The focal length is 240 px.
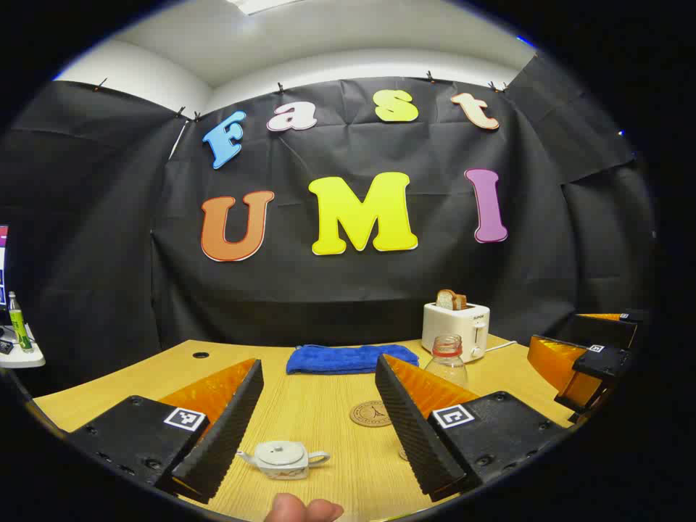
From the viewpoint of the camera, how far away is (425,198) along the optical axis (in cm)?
74.2

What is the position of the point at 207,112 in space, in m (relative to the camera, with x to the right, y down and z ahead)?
(-0.745, -0.967, 0.854)

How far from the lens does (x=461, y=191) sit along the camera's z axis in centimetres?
72.6

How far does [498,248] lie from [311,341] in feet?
2.463

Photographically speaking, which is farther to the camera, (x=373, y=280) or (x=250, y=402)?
(x=373, y=280)

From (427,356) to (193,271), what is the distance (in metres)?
0.863

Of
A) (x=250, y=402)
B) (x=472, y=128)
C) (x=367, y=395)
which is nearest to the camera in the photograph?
(x=250, y=402)

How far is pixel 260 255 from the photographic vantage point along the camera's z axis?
742 millimetres

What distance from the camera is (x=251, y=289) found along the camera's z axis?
0.723 meters

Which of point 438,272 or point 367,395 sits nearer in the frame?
point 367,395

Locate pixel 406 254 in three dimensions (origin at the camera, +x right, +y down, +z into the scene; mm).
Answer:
(190, -26, 734)

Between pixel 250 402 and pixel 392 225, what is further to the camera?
pixel 392 225

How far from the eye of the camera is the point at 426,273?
0.721 meters

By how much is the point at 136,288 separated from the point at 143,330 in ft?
0.652

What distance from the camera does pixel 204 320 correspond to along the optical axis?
72.0 cm

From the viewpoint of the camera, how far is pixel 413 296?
723 millimetres

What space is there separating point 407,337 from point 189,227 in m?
0.948

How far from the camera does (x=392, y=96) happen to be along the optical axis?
774mm

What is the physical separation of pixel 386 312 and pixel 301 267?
1.064 ft

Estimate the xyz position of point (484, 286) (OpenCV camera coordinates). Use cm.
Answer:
(48.8, 9.6, 71.7)

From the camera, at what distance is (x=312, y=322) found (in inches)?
28.48

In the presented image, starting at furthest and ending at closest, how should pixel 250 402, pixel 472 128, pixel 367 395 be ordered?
1. pixel 472 128
2. pixel 367 395
3. pixel 250 402

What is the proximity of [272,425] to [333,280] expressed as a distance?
52.0 centimetres
